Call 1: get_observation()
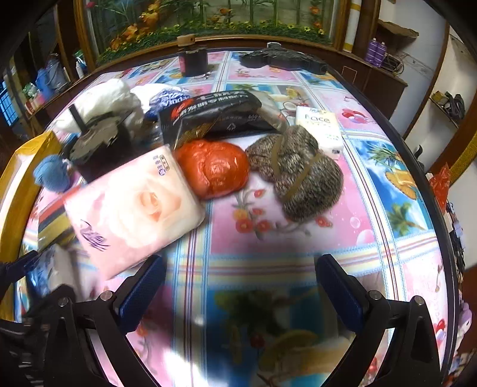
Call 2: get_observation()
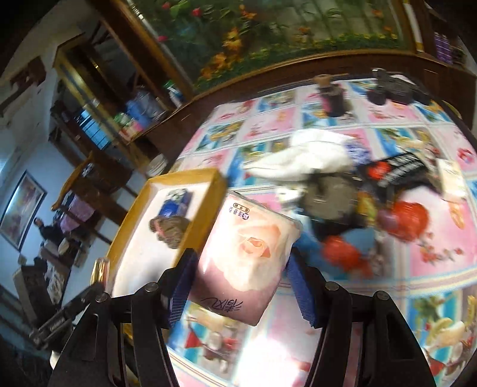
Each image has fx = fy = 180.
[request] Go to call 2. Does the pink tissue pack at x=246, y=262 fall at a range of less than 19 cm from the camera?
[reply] Yep.
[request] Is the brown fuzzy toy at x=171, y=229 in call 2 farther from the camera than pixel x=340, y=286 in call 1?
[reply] Yep.
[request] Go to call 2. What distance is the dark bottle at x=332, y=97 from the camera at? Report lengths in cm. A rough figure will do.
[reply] 32
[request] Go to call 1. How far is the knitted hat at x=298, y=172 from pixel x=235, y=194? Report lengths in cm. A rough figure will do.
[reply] 5
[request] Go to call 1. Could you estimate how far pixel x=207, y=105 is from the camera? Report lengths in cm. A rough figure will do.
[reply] 14
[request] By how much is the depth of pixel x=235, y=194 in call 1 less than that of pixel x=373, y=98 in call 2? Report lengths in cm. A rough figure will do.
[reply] 18
